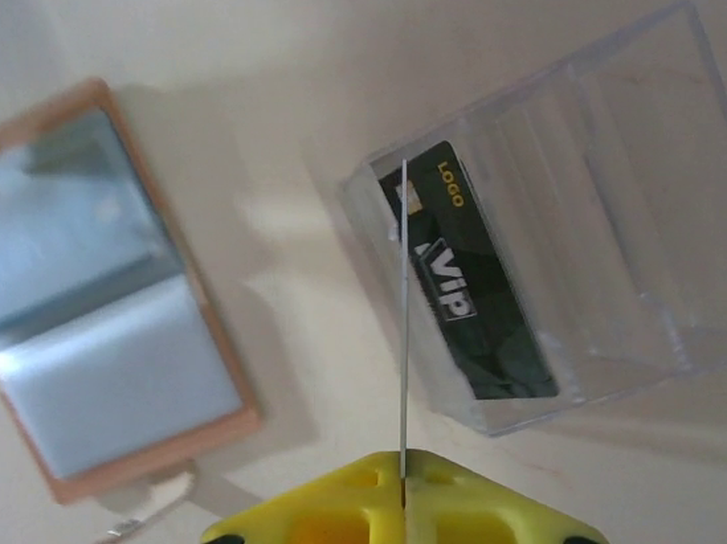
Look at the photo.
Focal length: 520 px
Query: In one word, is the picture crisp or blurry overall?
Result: Blurry
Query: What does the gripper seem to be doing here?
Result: It seems to be reaching toward a card in a clear plastic holder, perhaps to pick it up.
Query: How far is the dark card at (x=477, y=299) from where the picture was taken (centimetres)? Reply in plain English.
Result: Seen from the camera, the dark card at (x=477, y=299) lies at a depth of 17.6 cm.
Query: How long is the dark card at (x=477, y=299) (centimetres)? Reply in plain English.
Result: Lengthwise, the dark card at (x=477, y=299) comes in at around 9.0 cm.
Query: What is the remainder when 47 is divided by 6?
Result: The remainder is 5.
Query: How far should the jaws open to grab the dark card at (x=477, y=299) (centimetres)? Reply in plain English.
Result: A grasp on the dark card at (x=477, y=299) requires a jaw opening of about 2.9 cm.
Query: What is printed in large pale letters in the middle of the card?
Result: The large pale letters on the card read "Vip".
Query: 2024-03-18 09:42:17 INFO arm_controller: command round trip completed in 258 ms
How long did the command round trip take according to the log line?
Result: The command round trip took 258 ms.
